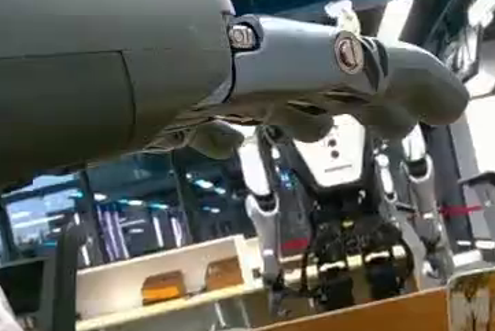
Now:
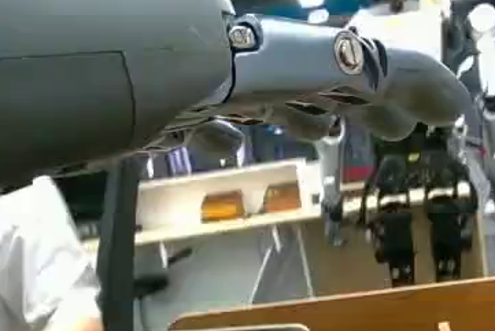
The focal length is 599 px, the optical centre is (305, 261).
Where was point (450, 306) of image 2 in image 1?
[377, 323]
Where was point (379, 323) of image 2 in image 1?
out of view
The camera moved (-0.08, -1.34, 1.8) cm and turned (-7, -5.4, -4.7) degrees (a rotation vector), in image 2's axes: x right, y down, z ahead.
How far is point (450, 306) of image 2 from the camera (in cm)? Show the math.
Same point in image 1: (377, 323)
Lens distortion: small
Without the rotation = (377, 323) rotated by (7, 5.4, 4.7) degrees = (432, 258)
Shift in y = 258 - 306 = -48 px
Pixels from centre = 258 - 261 = -3 px
Depth = (focal length * move down - pixels from centre * move ahead) / shift = (599 * (-1.34) - (-3) * 1.8) / (-48) = (-802.66 - (-5.4)) / (-48) = -797.26 / (-48) = 16.6 cm
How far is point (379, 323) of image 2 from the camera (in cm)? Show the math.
Same point in image 1: out of view, so can't triangulate
Depth by eye ~ 16.4 cm
